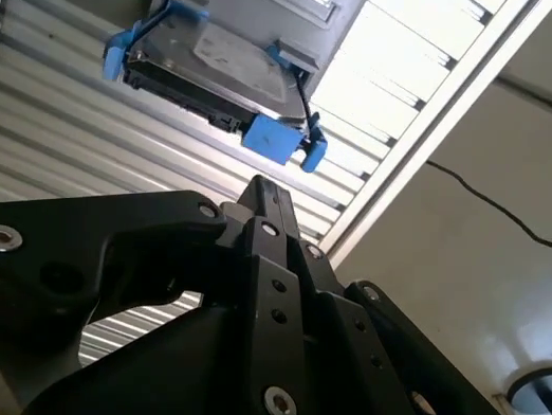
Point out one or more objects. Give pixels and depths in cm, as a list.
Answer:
- plain pale wall (463, 310): 166.6 cm

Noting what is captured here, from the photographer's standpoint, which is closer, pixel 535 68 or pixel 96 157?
pixel 96 157

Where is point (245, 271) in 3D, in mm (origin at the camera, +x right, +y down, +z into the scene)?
(-7, 15, 95)

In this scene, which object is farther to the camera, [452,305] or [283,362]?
[452,305]

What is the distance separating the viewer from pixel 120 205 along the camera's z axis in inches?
3.66

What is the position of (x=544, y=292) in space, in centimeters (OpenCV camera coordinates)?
(101.3, 32.3, 162.5)

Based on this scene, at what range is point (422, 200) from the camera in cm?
137.2

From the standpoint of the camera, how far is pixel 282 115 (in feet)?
0.714

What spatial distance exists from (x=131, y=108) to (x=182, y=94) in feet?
0.583

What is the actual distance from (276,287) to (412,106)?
0.325m

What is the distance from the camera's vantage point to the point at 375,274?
1.536 m

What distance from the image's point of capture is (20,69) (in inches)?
13.20

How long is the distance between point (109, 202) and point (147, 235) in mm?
12

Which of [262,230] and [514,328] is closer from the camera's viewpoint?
[262,230]

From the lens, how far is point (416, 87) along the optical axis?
1.196ft

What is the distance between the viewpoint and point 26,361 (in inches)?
2.53

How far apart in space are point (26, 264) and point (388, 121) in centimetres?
35.3

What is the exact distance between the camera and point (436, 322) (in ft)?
5.555
